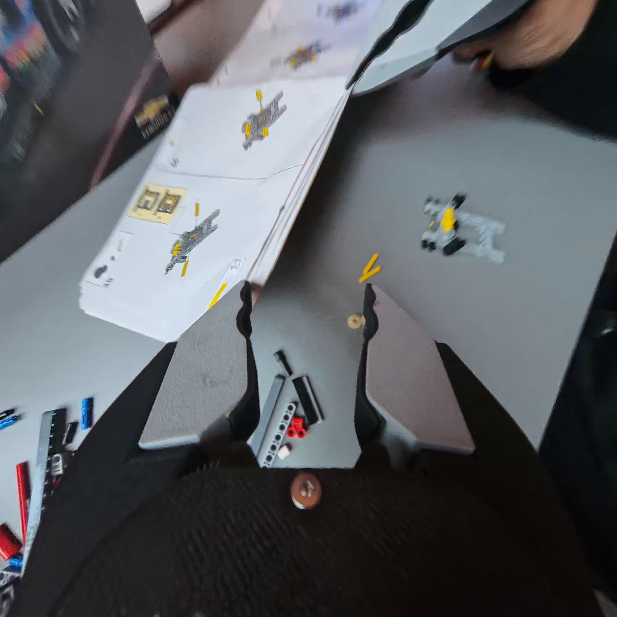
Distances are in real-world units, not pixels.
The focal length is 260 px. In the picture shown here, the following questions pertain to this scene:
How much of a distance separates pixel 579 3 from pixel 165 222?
0.36 m

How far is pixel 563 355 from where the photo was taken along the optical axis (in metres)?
0.24

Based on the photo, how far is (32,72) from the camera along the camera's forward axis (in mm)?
191

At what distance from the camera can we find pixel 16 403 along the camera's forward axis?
215mm

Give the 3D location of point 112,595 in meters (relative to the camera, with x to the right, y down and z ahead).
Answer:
(-0.029, 0.042, 0.038)

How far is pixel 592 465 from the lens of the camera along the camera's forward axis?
25.6cm

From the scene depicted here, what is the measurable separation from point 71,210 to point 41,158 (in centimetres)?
5.0

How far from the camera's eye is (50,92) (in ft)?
0.67

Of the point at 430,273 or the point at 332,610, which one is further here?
the point at 430,273

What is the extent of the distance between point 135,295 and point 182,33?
1.142 feet

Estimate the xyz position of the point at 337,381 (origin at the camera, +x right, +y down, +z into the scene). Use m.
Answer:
(0.025, 0.064, 0.230)

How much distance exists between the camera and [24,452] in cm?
20.6

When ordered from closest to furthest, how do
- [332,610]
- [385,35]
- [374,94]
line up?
1. [332,610]
2. [385,35]
3. [374,94]

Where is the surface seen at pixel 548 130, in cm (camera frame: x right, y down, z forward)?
(28.4, -21.1, 30.9)

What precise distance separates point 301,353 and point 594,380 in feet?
0.98

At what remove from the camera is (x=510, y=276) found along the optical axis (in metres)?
0.26

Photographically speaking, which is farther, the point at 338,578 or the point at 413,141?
the point at 413,141

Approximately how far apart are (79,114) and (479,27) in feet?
1.03

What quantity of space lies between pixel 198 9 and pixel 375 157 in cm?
31.5

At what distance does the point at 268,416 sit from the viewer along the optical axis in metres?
0.21

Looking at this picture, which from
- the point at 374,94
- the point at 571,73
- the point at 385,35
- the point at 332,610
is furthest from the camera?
the point at 374,94

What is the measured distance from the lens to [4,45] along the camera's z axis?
0.17 meters

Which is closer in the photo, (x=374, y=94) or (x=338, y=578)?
(x=338, y=578)
